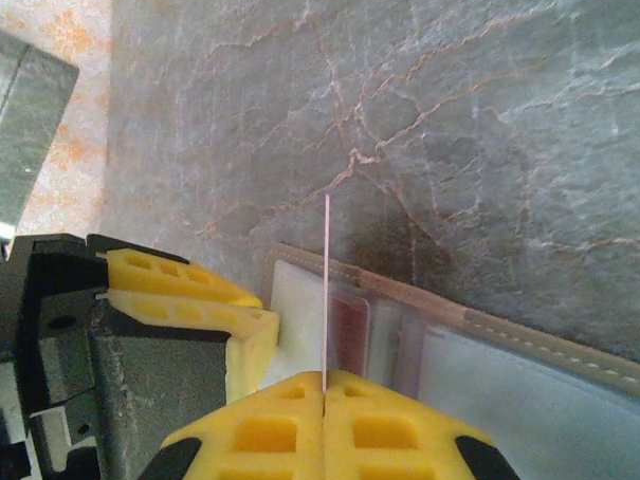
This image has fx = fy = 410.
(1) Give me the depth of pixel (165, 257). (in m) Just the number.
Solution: 0.167
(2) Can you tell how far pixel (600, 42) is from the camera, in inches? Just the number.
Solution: 3.1
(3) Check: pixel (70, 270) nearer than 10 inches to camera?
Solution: Yep.
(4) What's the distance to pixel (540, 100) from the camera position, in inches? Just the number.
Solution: 3.5
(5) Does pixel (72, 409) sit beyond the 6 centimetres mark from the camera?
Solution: Yep.
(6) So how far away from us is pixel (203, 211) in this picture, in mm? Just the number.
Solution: 245
